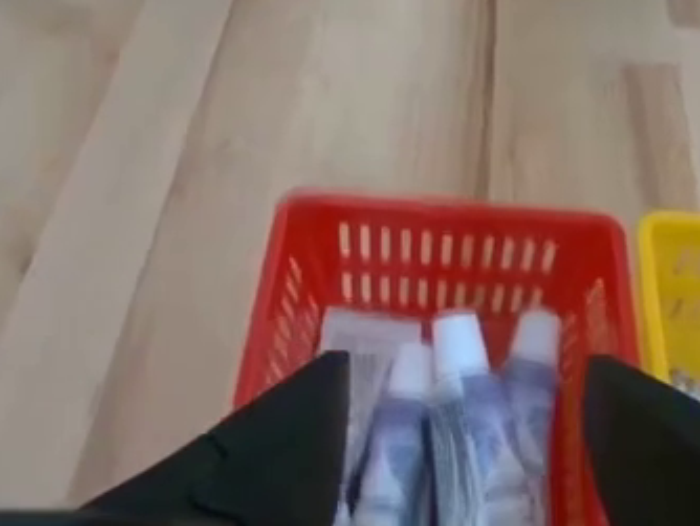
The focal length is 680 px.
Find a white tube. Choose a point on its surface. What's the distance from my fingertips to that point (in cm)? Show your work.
Where the fingertips would meet: at (481, 380), depth ≈ 10.9 cm
White tube: at (485, 499), depth ≈ 19.1 cm
Ahead = object depth - fingertip depth = 19.1 - 10.9 = 8.2 cm
Right of the fingertips ≈ 0.9 cm
Down from the fingertips ≈ 4.8 cm
Total distance = √(ahead² + right² + down²) = √(8.2² + 0.9² + 4.8²) = 9.5 cm
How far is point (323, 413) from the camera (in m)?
0.084
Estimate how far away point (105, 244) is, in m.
0.276
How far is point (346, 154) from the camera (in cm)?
30.4
